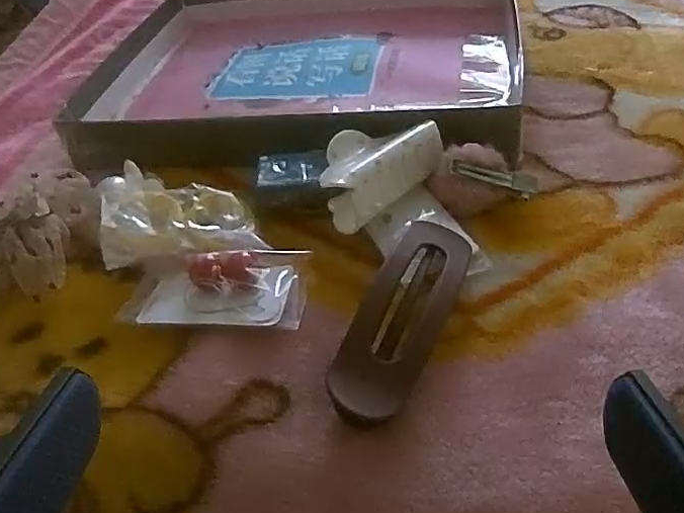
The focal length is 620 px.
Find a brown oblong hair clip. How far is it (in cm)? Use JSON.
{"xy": [398, 334], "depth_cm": 23.2}
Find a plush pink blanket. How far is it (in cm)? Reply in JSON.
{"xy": [563, 503], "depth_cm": 19.2}
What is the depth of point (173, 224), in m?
0.295
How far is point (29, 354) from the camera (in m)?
0.268
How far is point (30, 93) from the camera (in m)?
0.510
